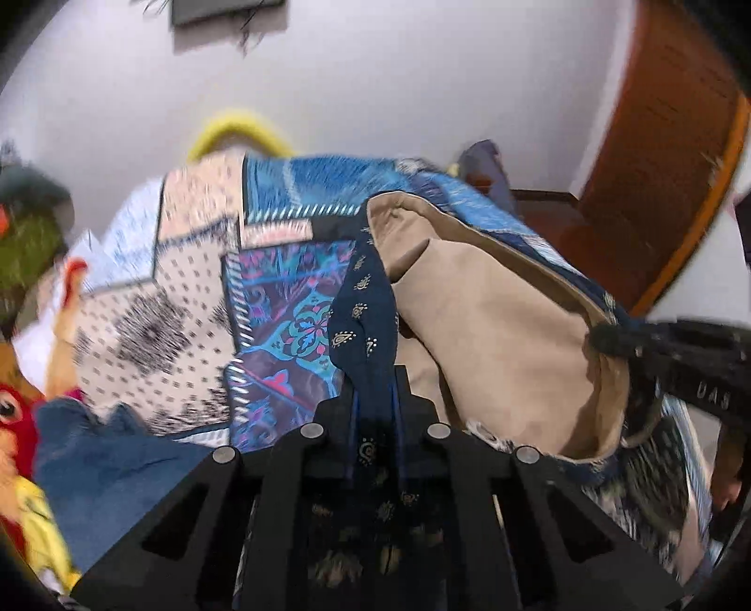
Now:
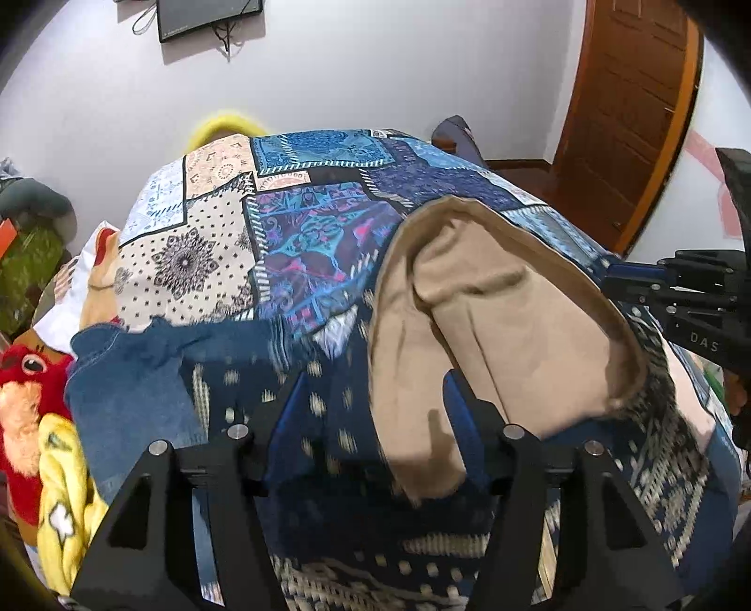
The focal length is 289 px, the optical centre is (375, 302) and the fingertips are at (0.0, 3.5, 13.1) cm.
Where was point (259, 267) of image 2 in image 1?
[236, 367]
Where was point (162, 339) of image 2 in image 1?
[122, 450]
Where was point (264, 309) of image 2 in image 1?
[240, 437]
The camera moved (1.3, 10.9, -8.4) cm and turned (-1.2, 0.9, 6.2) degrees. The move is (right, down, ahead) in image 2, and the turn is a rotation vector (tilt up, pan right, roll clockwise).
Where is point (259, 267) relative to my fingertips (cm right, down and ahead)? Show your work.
In image 1: (236, 367)
Lens distortion: too large to triangulate
Depth ≈ 31.6 cm
Right of the camera ≈ -13.6 cm
Down from the camera ≈ -4.2 cm
Offset = (right, down, depth) - fingertips = (-13.6, -4.2, 31.6) - (0.0, 3.5, 13.1) = (-13.6, -7.7, 18.5) cm
Is that point where the fingertips would close? no
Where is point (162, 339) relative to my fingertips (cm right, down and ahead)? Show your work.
In image 1: (122, 450)
Lens distortion: too large to triangulate
Depth ≈ 23.4 cm
Right of the camera ≈ -21.8 cm
Down from the camera ≈ 3.7 cm
Offset = (right, down, depth) - fingertips = (-21.8, 3.7, 23.4) - (0.0, 3.5, 13.1) = (-21.8, 0.2, 10.3) cm
Is that point where the fingertips would close? no
